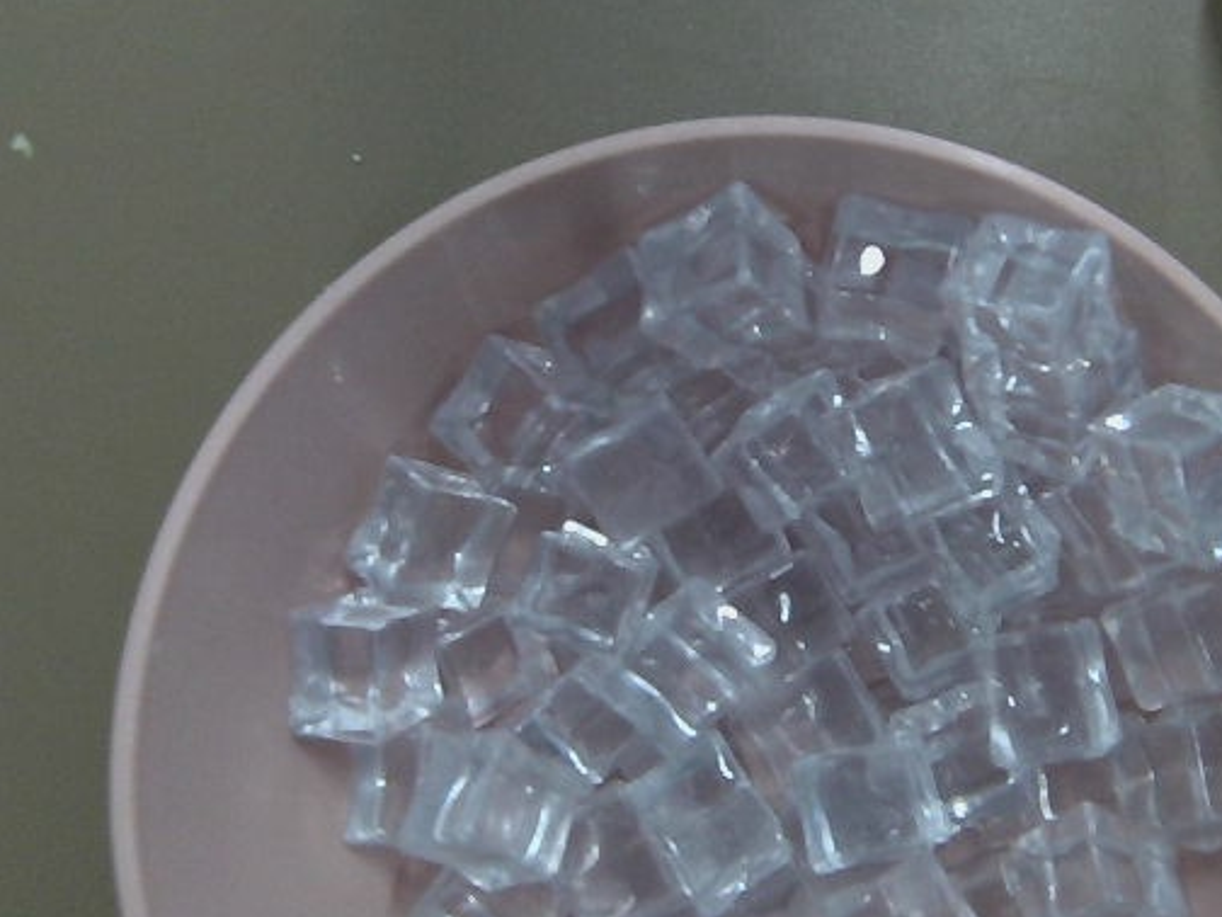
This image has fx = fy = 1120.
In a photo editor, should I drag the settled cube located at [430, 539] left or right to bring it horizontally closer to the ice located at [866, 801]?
Right

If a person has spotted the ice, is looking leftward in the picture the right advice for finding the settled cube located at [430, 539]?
Yes

